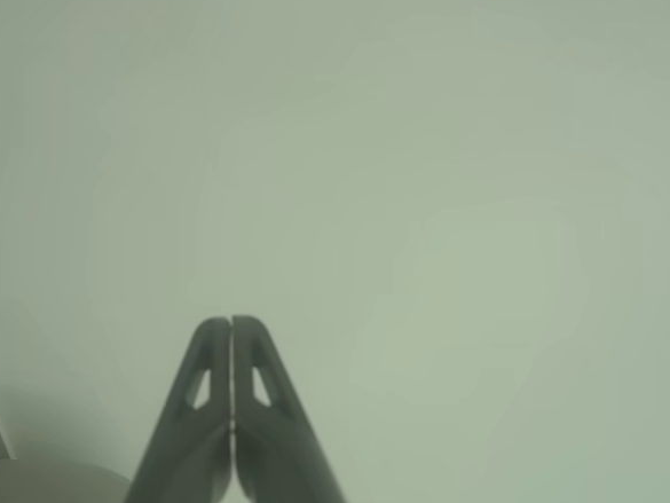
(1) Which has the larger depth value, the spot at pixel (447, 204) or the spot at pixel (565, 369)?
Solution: The spot at pixel (565, 369).
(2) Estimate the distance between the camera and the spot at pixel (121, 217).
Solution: Approximately 25.9 inches.
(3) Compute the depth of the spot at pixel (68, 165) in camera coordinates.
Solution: Approximately 24.4 inches.
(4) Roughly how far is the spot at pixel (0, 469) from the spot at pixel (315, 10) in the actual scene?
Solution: Approximately 27.3 inches.
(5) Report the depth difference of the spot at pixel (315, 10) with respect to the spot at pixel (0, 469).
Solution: Approximately -3.8 inches.
